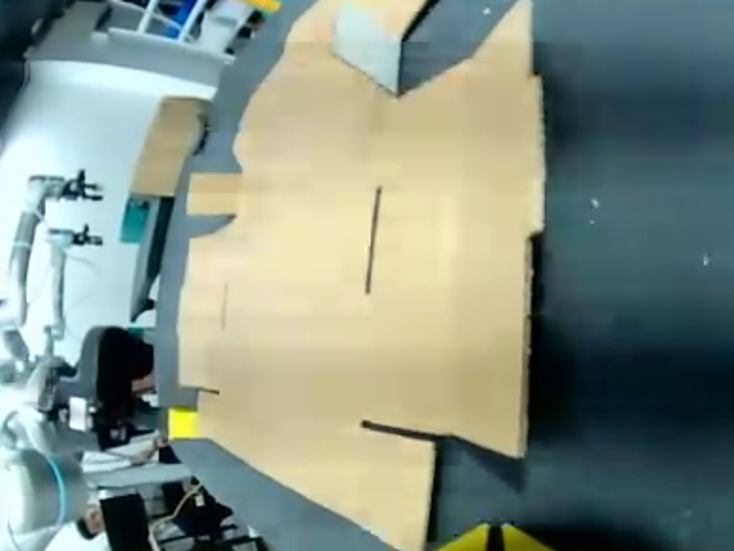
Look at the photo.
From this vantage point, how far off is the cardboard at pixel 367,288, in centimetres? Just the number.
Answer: 15.3
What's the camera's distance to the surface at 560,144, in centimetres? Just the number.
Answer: 10.0
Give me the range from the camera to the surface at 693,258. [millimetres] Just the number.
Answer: 66
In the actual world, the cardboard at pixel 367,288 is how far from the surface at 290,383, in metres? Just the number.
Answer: 0.072
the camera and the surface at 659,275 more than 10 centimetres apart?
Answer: nope
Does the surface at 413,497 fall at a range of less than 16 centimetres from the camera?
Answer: yep
